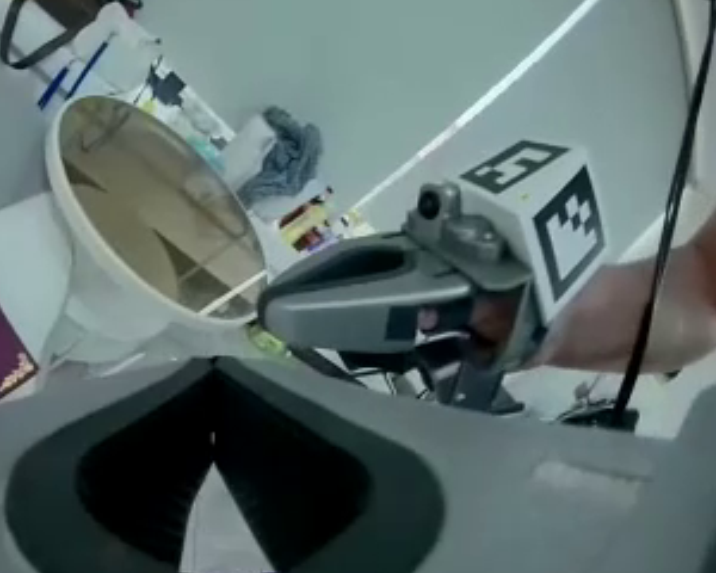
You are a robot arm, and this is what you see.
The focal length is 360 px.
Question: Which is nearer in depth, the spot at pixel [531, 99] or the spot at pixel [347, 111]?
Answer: the spot at pixel [347, 111]

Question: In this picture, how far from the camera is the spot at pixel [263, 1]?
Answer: about 86.9 cm

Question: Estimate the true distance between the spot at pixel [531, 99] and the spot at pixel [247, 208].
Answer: about 125.7 cm

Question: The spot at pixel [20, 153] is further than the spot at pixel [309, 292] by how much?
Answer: about 19.3 cm

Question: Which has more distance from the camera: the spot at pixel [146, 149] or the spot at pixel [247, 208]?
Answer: the spot at pixel [247, 208]

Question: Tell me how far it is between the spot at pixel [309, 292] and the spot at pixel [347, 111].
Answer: about 119.2 cm

